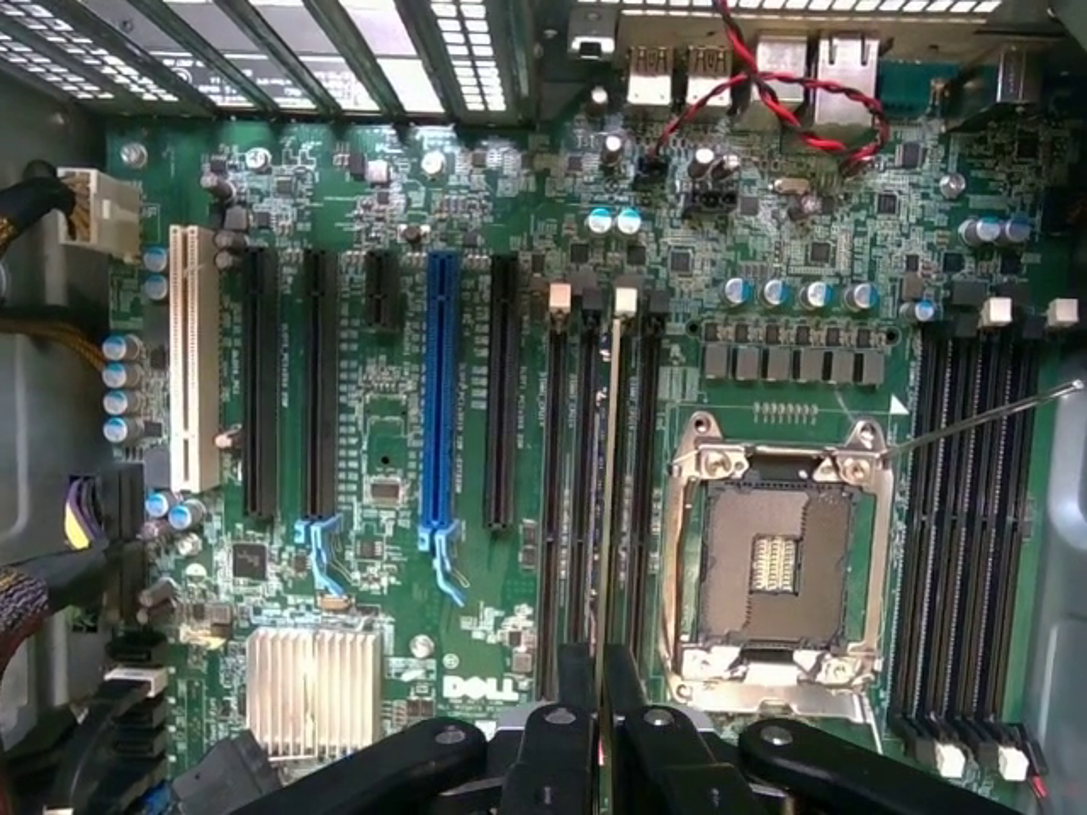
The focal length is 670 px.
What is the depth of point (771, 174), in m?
0.219
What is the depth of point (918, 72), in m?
0.204
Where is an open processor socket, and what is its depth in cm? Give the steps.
Pixel: (780, 567)
Edges: (663, 557), (885, 572)
Size in pixels = sqrt((885 - 663)**2 + (572 - 557)**2) = 223 px
Physical size ~ 7.7 cm
Distance = focal length * physical size / size in pixels = 670 * 7.7 / 223 = 23.1 cm
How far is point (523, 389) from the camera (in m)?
0.227
